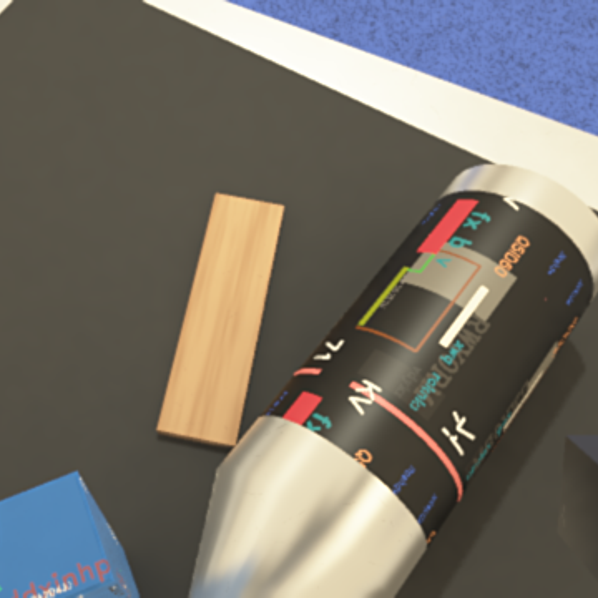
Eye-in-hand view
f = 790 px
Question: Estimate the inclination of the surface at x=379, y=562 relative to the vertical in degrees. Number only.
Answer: 47

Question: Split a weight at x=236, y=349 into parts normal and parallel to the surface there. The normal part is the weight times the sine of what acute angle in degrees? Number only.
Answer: 90

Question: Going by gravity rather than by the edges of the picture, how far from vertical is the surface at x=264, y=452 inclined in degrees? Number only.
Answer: 48

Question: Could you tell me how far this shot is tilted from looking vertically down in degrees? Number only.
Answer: 27

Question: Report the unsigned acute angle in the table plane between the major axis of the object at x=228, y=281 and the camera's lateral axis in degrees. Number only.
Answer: 81

